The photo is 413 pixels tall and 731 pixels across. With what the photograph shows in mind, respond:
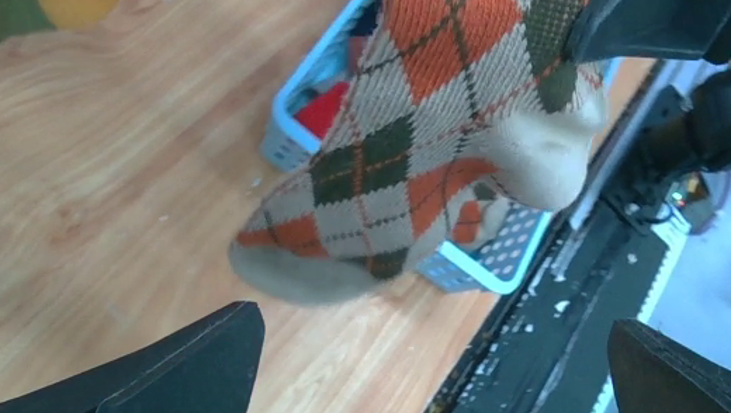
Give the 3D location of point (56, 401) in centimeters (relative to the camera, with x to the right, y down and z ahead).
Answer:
(-4.3, 2.7, 8.8)

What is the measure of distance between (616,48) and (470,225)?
0.32m

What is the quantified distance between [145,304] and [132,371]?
0.33 meters

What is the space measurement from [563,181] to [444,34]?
0.07 m

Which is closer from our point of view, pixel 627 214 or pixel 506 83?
pixel 506 83

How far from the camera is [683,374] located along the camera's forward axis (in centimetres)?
9.7

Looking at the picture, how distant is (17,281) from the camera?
1.262ft

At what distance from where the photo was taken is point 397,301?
1.570 feet

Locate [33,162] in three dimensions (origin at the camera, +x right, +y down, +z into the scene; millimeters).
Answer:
(-207, -27, 408)

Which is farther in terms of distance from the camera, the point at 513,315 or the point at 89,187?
the point at 513,315

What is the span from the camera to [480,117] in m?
0.17

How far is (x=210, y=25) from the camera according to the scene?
1.582 ft

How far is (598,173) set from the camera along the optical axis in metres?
0.60

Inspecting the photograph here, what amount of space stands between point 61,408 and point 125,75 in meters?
0.40

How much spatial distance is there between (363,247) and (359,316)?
0.24 metres

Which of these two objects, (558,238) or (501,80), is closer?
(501,80)

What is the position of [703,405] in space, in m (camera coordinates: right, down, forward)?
(0.053, 0.031, 0.088)

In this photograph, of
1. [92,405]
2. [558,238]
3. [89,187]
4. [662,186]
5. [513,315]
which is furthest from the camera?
[662,186]

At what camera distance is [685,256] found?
24.65 inches

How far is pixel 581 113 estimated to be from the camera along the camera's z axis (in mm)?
172

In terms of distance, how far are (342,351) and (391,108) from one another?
1.029 ft

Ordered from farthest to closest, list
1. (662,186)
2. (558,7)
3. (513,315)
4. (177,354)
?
1. (662,186)
2. (513,315)
3. (558,7)
4. (177,354)

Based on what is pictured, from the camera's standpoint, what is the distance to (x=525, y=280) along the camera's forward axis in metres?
0.54
